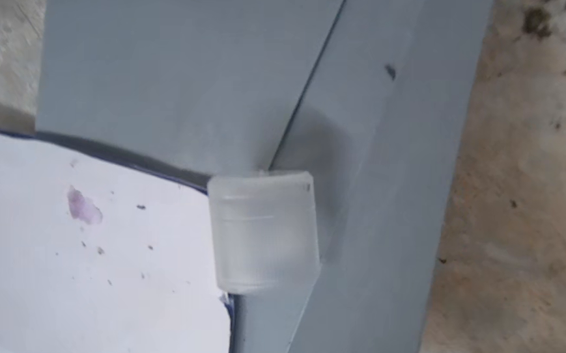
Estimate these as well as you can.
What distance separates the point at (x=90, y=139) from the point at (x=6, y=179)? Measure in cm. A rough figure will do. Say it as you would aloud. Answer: five centimetres
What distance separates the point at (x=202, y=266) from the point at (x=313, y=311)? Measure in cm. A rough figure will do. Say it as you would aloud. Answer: four centimetres
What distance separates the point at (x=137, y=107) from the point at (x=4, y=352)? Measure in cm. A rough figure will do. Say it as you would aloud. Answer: fourteen centimetres
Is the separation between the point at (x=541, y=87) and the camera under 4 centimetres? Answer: no
